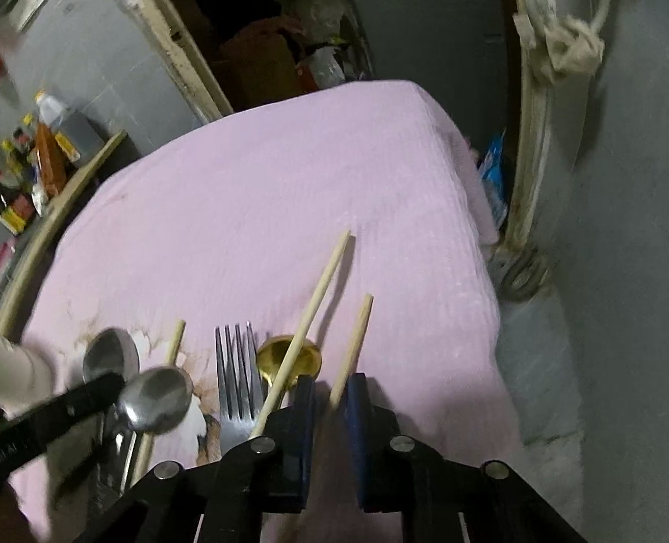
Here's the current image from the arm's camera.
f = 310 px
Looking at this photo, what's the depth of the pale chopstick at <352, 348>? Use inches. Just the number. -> 5.1
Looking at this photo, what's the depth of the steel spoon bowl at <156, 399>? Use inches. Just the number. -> 5.0
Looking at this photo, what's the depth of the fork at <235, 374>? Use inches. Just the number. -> 5.3
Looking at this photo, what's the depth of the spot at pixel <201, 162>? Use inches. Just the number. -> 10.4
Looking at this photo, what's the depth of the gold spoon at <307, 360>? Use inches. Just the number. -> 5.1
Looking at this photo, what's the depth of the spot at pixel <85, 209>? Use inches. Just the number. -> 13.5
